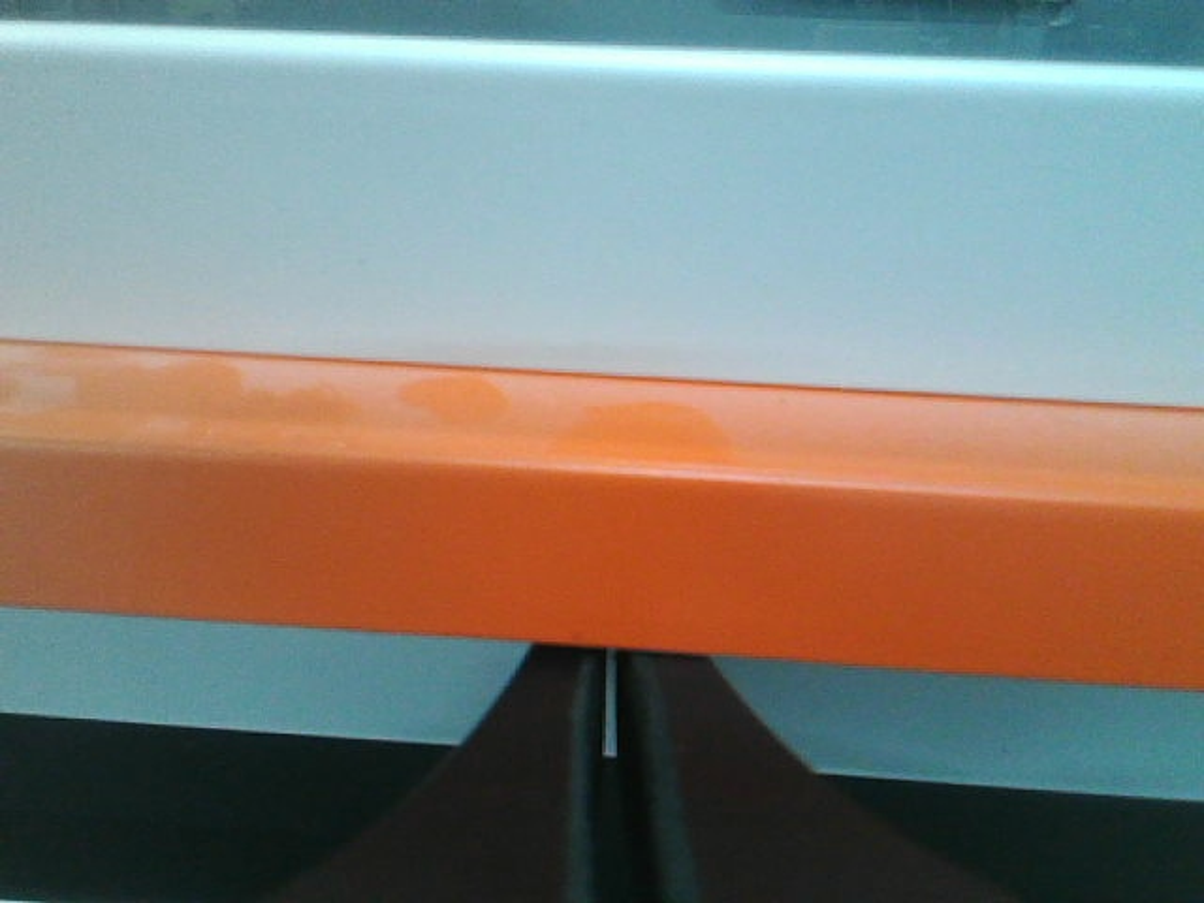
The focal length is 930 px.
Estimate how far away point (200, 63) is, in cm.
9.8
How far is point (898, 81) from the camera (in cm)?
9.4
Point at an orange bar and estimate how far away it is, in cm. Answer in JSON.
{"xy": [602, 548], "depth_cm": 9.6}
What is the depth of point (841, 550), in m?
0.095
